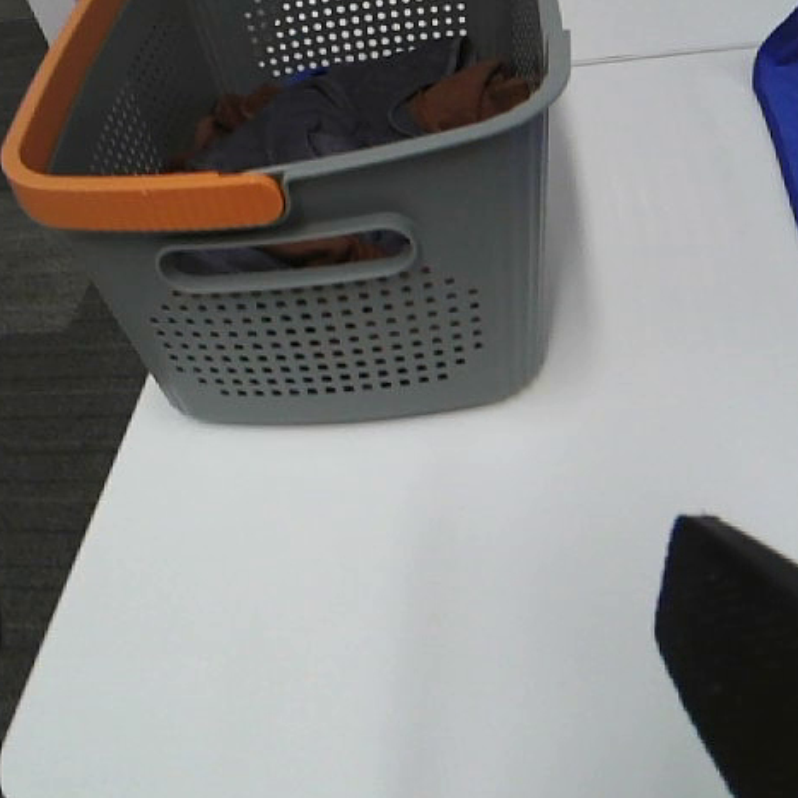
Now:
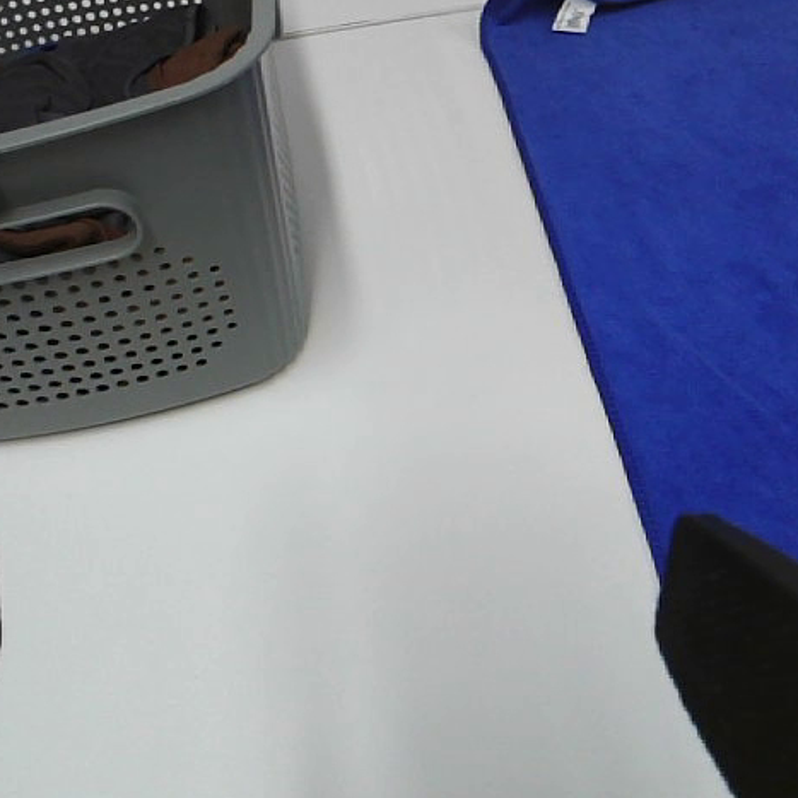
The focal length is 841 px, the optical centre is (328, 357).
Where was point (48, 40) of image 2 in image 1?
[319, 65]
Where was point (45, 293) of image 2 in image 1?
[318, 299]
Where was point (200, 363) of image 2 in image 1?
[442, 377]
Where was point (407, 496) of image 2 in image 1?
[637, 538]
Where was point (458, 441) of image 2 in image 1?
[697, 491]
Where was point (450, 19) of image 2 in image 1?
[720, 57]
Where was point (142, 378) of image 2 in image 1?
[386, 384]
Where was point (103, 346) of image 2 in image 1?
[357, 351]
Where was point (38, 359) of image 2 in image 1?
[298, 356]
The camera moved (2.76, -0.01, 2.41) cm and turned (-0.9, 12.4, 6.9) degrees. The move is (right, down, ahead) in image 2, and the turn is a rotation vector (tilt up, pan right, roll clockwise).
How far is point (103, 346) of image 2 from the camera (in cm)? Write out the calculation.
In image 1: (357, 351)
Lens distortion: small
Corrected for the turn = (357, 351) rotated by (0.9, -12.4, -6.9) degrees = (172, 345)
Shift in x = 172 - 103 = 69 px
Pixels from centre = 172 - 328 = -156 px
Depth = (focal length * move right - pixels from centre * move ahead) / shift = (841 * 2.76 - (-156) * 2.41) / 69 = (2321.16 - (-375.96)) / 69 = 2697.12 / 69 = 39.1 cm
